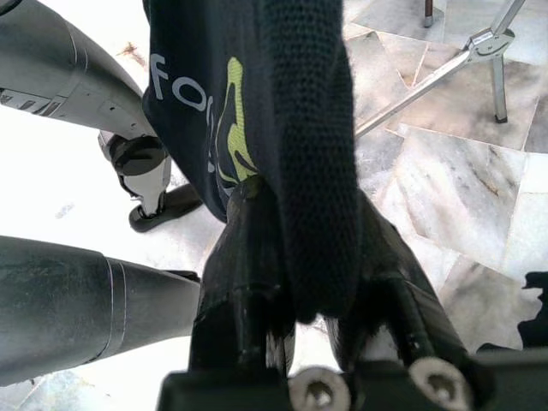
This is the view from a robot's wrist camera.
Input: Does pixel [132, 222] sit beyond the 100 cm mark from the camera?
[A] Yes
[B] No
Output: B
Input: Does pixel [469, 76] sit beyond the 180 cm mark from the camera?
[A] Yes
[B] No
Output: B
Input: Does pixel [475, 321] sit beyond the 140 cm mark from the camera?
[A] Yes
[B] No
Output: B
